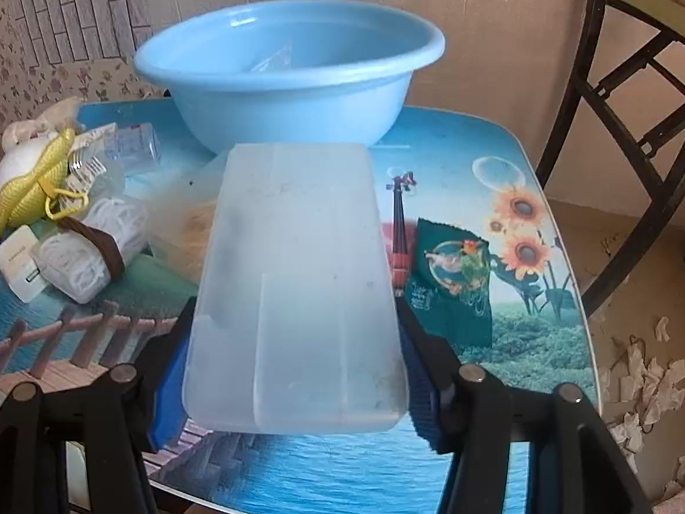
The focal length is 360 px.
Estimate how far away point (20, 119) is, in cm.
123.5
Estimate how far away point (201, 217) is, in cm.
22.4
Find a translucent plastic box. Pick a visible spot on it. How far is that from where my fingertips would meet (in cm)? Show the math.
Where the fingertips would meet: pixel (300, 308), depth ≈ 12.9 cm
Translucent plastic box: pixel (293, 348), depth ≈ 9.5 cm
Forward = object depth − fingertip depth = 9.5 − 12.9 = -3.4 cm
Right of the fingertips ≈ -0.2 cm
Down from the fingertips ≈ 0.3 cm
Distance = √(forward² + right² + down²) = √((-3.4)² + (-0.2)² + 0.3²) = 3.4 cm
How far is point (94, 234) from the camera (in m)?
0.186
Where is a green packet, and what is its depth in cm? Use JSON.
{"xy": [448, 280], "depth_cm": 18.1}
